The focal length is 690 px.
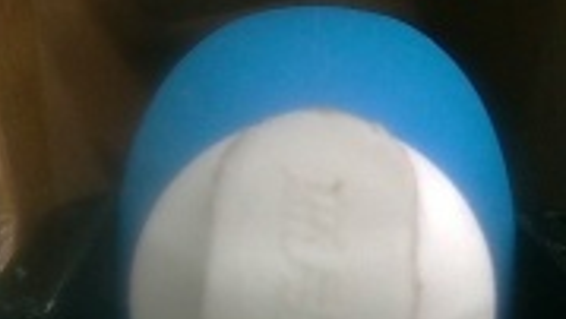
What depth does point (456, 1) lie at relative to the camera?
0.651 feet

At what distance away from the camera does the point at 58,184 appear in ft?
0.34

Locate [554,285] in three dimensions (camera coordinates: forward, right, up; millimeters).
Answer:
(82, 32, -15)

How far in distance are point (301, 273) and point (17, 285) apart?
0.03 metres

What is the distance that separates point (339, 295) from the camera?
74 mm

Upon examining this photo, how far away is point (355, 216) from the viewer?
7.5cm

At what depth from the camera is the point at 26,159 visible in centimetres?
8.9

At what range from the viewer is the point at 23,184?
8.6 cm

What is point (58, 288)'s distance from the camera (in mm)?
73

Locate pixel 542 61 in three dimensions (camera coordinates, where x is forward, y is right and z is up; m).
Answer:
(0.140, 0.051, 0.019)

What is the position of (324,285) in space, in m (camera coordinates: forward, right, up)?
(0.074, 0.004, -0.014)

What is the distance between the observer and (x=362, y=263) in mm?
74

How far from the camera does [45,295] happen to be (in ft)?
0.23
